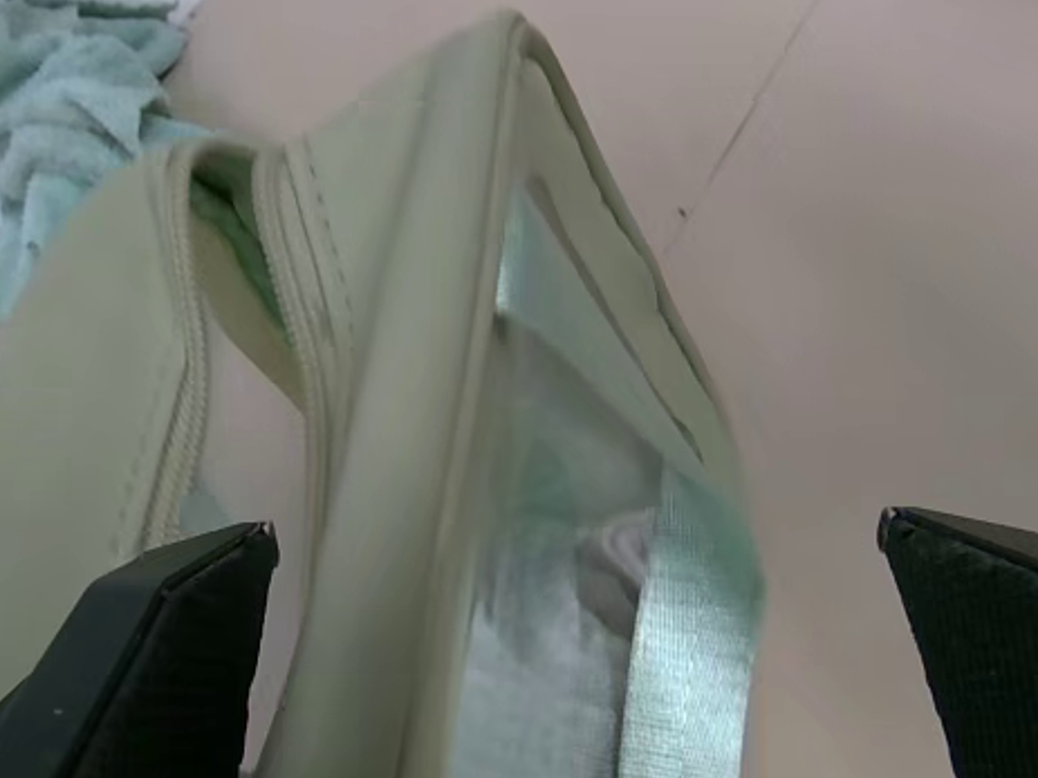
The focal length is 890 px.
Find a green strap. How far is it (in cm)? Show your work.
Position in the image: (682, 723)
Endpoints: (620, 748), (741, 754)
Size in pixels = √((741 − 620)² + (754 − 748)²) = 121 px
Real size ≈ 2.6 cm
Distance from the camera = focal length × real size / size in pixels = 890 × 2.6 / 121 = 19.1 cm
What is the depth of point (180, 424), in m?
0.129
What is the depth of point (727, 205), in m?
0.292
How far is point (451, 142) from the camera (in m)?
0.127
